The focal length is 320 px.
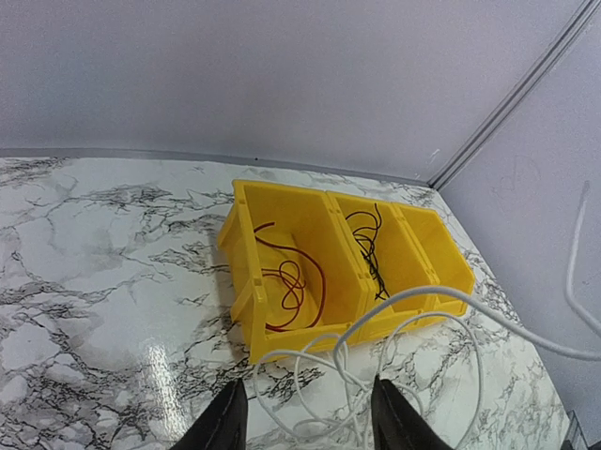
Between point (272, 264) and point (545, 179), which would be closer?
point (272, 264)

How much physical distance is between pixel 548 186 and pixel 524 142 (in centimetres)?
12.4

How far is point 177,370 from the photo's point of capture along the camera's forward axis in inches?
9.75

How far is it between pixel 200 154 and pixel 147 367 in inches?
12.77

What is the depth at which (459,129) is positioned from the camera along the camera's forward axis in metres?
0.676

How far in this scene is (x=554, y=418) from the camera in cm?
44.0

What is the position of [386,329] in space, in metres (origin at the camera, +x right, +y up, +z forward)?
(0.094, -0.115, 0.351)

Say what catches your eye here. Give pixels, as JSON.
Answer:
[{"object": "white cable", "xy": [451, 292]}]

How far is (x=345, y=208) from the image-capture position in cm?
40.9

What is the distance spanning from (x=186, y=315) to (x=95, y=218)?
0.149 meters

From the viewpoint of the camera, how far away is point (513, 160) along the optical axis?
0.663 meters

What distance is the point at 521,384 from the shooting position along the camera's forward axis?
45.8 cm

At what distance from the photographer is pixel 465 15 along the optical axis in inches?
15.94

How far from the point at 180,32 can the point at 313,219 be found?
27.8 cm

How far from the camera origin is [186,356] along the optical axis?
0.261 m

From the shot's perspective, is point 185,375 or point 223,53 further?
point 223,53

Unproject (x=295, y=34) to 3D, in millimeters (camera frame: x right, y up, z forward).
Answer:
(-14, 257, 358)

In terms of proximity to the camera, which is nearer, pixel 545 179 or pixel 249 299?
pixel 249 299
